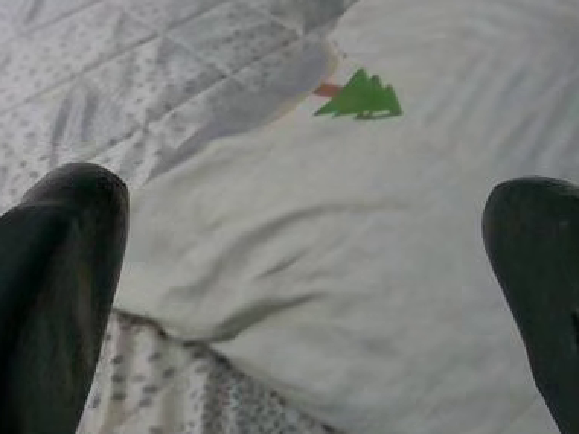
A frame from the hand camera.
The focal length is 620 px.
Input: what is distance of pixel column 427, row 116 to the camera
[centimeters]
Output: The camera is 33.4 centimeters from pixel column 427, row 116.
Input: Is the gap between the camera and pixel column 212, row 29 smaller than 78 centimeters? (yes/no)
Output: yes
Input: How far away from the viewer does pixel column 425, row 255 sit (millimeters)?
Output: Approximately 308 millimeters.
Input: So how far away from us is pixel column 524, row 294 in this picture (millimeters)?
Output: It's 95 millimeters away.
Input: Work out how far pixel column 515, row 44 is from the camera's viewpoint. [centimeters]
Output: 34.9 centimeters or so.
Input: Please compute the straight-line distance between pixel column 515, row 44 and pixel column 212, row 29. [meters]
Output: approx 0.352 meters
